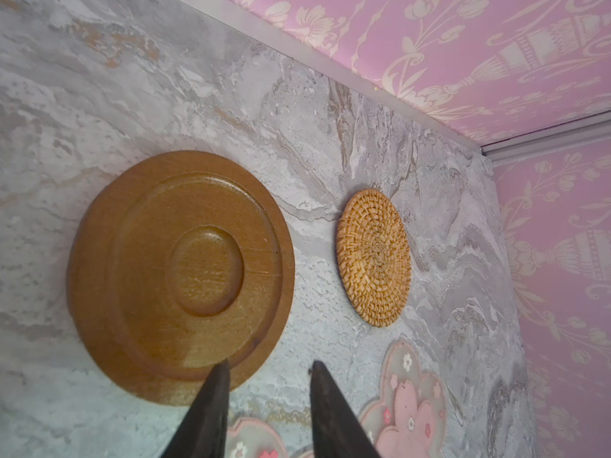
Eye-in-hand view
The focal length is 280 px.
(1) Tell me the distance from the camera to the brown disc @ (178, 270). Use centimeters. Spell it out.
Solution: twelve centimetres
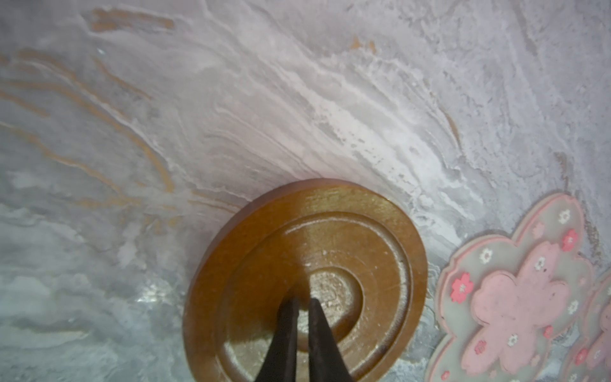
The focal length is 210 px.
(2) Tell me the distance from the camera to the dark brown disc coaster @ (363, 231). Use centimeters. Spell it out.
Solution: nine centimetres
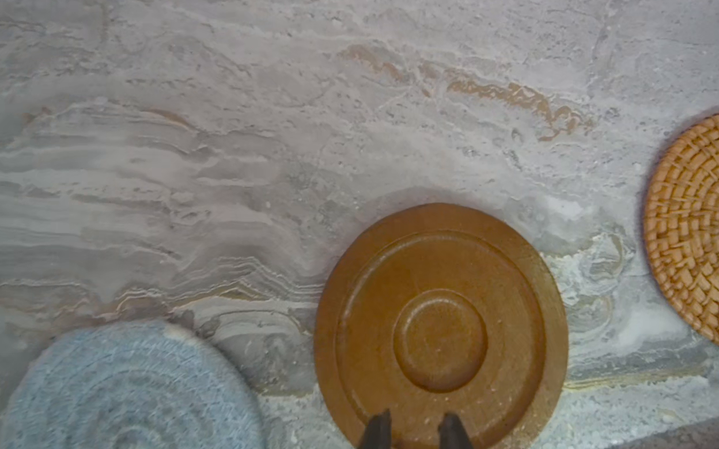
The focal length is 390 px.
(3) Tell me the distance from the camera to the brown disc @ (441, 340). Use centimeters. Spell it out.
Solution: seventeen centimetres
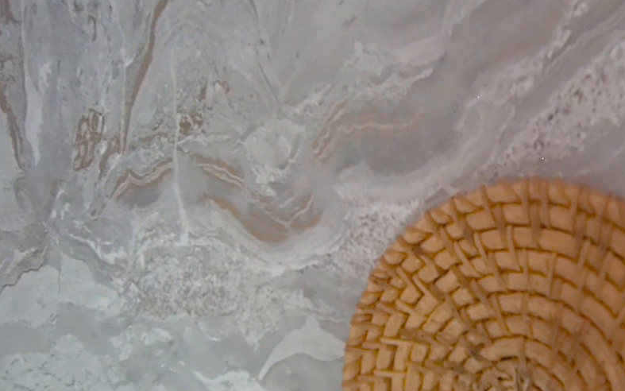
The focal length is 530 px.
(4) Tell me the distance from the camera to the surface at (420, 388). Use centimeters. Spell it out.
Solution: fourteen centimetres
